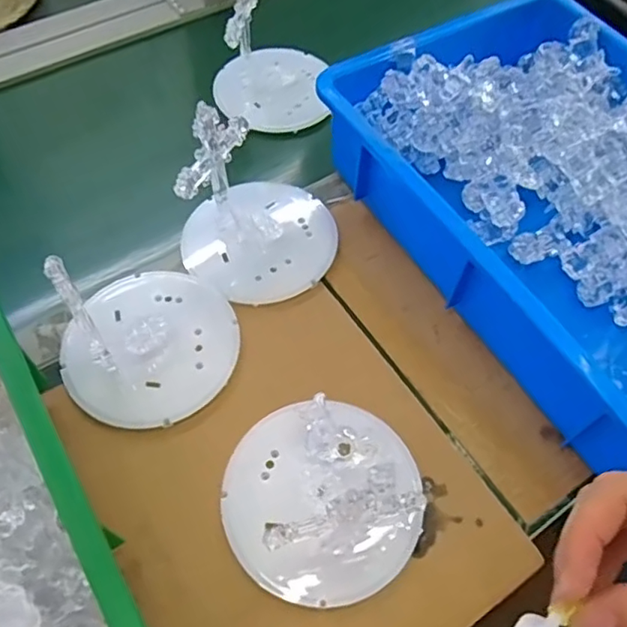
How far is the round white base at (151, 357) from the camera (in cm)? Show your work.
Edges: (60, 351), (239, 350)
Actual size ≈ 13.7 cm
Size in pixels = √((239 − 60)² + (351 − 350)²) = 179 px
Focal length ≈ 580 px
Distance from the camera = focal length × actual size / size in pixels = 580 × 13.7 / 179 = 44.4 cm
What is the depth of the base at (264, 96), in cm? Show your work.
Edges: (216, 105), (325, 105)
Actual size ≈ 11.5 cm
Size in pixels = 325 − 216 = 109 px
Distance from the camera = focal length × actual size / size in pixels = 580 × 11.5 / 109 = 61.2 cm
